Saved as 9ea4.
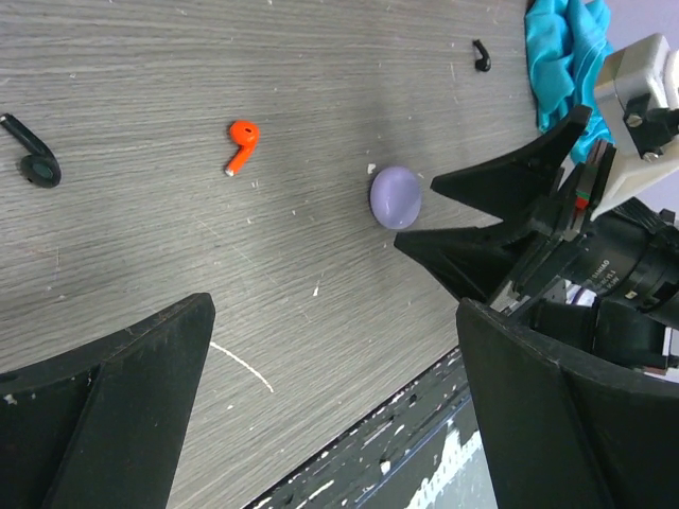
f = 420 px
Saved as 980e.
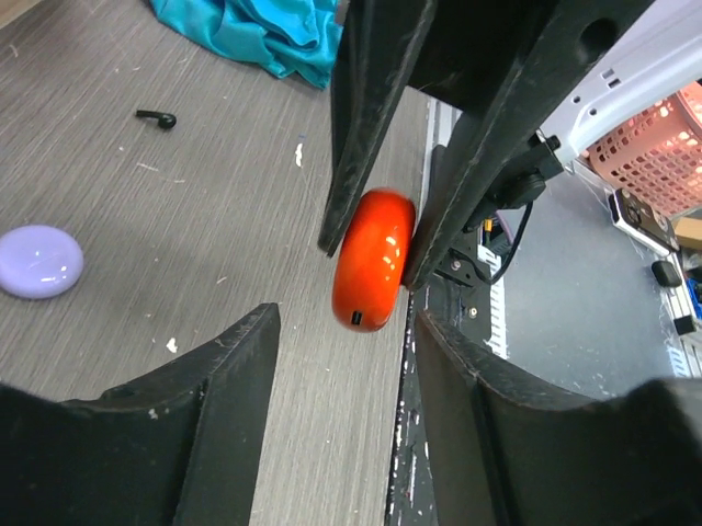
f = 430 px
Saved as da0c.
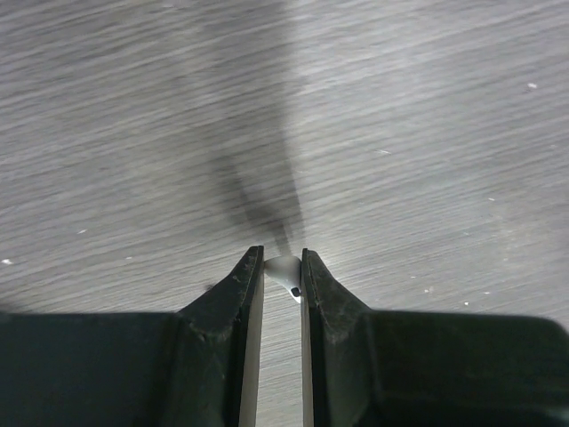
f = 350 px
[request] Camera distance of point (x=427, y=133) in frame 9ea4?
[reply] ~14.6 inches.
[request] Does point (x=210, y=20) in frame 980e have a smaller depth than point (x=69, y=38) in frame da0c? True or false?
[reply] False.
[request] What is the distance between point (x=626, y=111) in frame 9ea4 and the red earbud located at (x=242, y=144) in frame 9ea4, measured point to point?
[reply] ~7.4 inches.
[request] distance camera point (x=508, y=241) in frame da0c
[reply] ~7.2 inches.
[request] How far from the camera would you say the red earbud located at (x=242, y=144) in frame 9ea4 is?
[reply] ~9.4 inches.
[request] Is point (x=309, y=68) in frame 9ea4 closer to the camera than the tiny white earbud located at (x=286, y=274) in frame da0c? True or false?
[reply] False.
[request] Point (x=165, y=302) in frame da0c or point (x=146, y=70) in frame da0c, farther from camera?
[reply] Point (x=165, y=302) in frame da0c.
